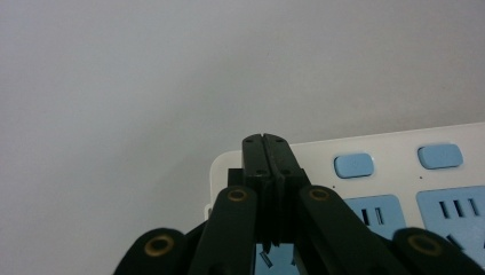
Q: Please work out how wide the blue button @ 439,156 is.
A: 1.2 cm
Q: Actual length of the blue button @ 439,156, please.
A: 2.1 cm
